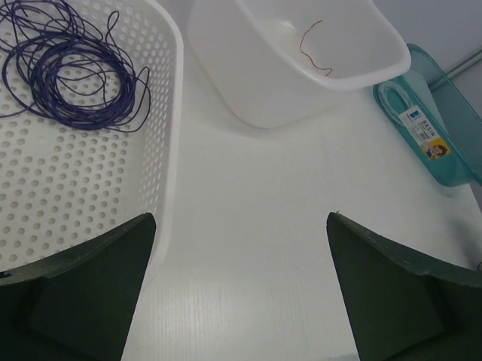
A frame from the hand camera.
Operator: Determine whether the perforated white basket @ 72,184 is positioned to the right of the gripper in the frame.
[1] No [2] Yes
Robot: [1] No
Operator: At what distance from the camera does the perforated white basket @ 72,184 appear?
[1] 615 mm [2] 300 mm
Robot: [2] 300 mm
